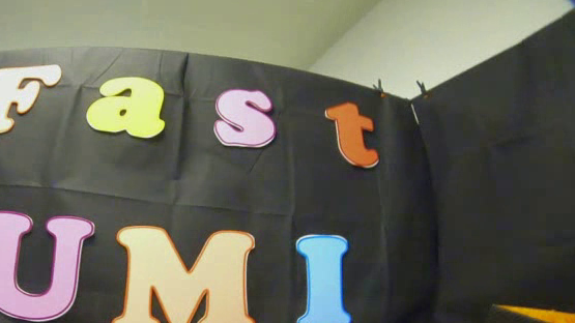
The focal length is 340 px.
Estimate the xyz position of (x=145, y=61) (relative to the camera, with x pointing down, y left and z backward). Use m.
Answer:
(-0.376, 0.408, -0.921)

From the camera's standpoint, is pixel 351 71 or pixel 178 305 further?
pixel 351 71

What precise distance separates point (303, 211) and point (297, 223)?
3.8 cm

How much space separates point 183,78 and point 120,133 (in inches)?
11.37

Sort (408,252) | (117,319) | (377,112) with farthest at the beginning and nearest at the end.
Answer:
(377,112) → (408,252) → (117,319)

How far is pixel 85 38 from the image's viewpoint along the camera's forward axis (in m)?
1.737

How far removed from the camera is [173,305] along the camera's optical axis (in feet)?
1.999

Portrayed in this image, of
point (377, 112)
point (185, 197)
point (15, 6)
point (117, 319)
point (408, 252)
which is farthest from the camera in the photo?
point (15, 6)

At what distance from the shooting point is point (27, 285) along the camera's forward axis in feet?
1.614

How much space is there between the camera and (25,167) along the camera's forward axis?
61.7 centimetres

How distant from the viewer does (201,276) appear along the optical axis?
0.668 m

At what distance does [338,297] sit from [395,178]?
1.427ft

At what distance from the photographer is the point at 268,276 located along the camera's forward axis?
72.8 centimetres

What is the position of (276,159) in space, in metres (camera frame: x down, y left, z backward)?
(-0.004, 0.031, -0.896)

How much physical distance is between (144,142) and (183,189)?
17.9 cm

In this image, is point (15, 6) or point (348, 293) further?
point (15, 6)

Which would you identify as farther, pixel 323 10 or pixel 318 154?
pixel 323 10

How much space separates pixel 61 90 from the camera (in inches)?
30.07

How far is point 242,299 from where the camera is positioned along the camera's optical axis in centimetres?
67.7

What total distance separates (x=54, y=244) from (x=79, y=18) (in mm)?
1791

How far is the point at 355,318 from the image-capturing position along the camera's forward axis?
74.6cm

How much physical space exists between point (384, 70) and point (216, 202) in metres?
1.354

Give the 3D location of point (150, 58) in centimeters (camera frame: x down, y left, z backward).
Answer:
(-39.0, 39.6, -93.4)
